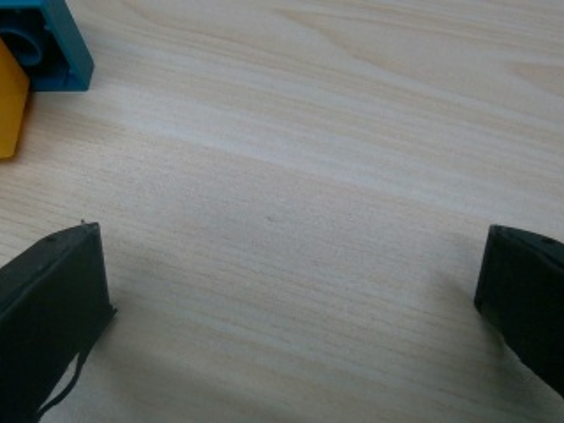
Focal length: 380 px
Is the surface at (547, 25) or the surface at (379, 222) the nearer one?
=> The surface at (379, 222)
Would you say the surface at (369, 205) is behind the surface at (342, 379), depth-wise, from the camera's view? Answer yes or no.
=> Yes
Give me the depth of the surface at (60, 166). Measure in centimeters.
=> About 11.1 centimetres
6 centimetres: is the surface at (279, 159) farther than that from the camera? Answer yes or no.
=> Yes
What depth does the camera see the surface at (196, 180) at in centimeters?
=> About 11.1 centimetres
